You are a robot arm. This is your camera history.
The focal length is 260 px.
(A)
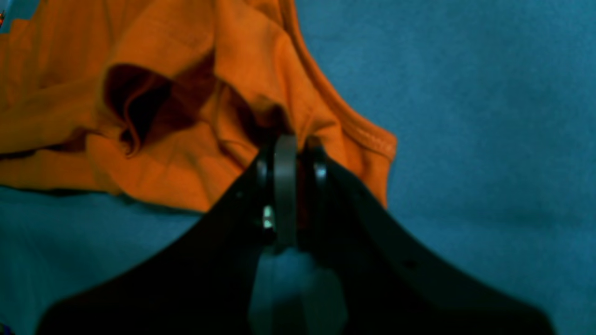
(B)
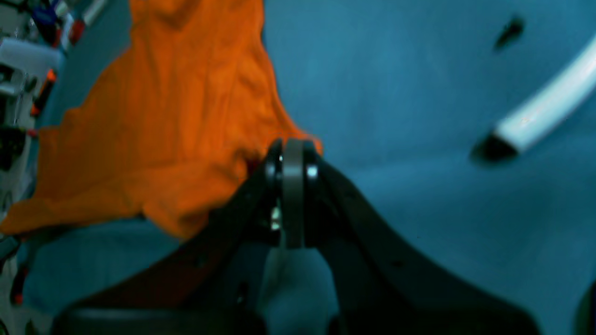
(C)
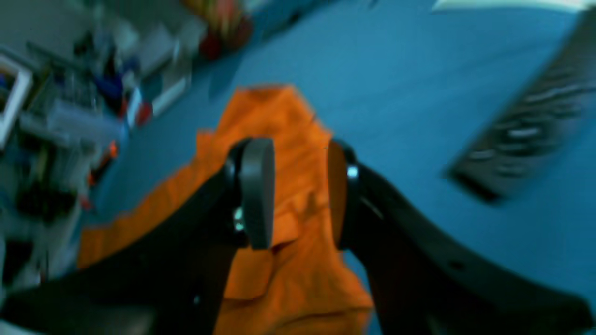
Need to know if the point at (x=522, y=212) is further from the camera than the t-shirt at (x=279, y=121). no
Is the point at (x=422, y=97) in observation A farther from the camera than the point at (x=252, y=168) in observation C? yes
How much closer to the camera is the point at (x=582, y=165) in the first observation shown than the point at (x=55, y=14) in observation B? 18.6 inches
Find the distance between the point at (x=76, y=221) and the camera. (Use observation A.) about 7.9 inches
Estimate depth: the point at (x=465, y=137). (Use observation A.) about 4.3 inches
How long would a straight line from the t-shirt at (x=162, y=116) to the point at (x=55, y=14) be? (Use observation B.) about 21.6 inches
